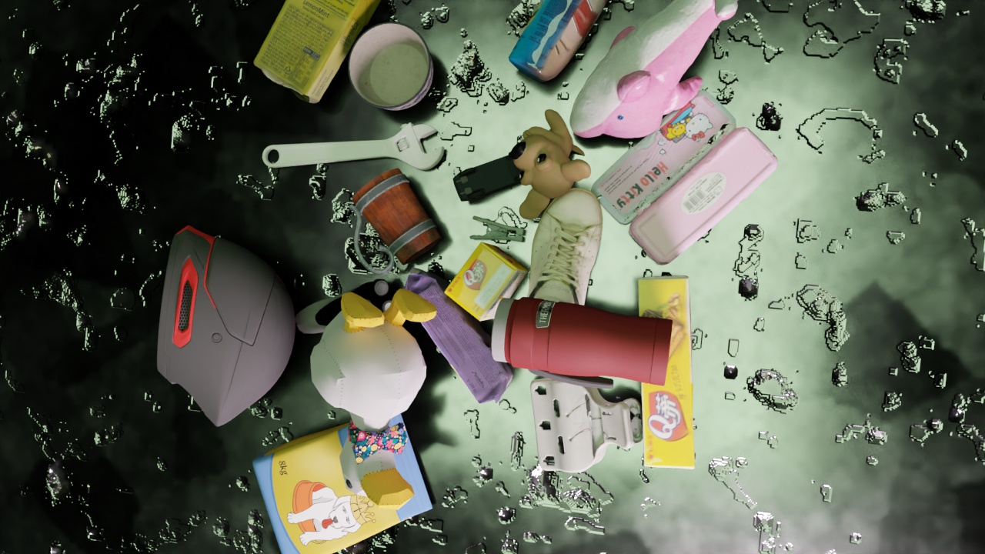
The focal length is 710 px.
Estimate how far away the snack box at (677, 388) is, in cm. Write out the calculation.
Opposite edges: (664, 276), (671, 468)
Physical size parallel to the image plane ≈ 24.2 cm
Size in pixels = √((671 − 664)² + (468 − 276)²) = 192 px
Distance from the camera = focal length × physical size / size in pixels = 710 × 24.2 / 192 = 89.5 cm
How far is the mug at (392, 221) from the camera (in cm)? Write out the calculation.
Opposite edges: (363, 186), (409, 262)
Physical size parallel to the image plane ≈ 12.2 cm
Size in pixels = √((409 − 363)² + (262 − 186)²) = 89 px
Distance from the camera = focal length × physical size / size in pixels = 710 × 12.2 / 89 = 97.3 cm
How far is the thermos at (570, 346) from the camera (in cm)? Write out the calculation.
Opposite edges: (493, 329), (670, 353)
Physical size parallel to the image plane ≈ 21.0 cm
Size in pixels = √((670 − 493)² + (353 − 329)²) = 179 px
Distance from the camera = focal length × physical size / size in pixels = 710 × 21.0 / 179 = 83.3 cm
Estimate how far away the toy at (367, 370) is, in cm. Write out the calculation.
Opposite edges: (364, 297), (364, 431)
Physical size parallel to the image plane ≈ 17.0 cm
Size in pixels = 431 − 297 = 134 px
Distance from the camera = focal length × physical size / size in pixels = 710 × 17.0 / 134 = 90.1 cm
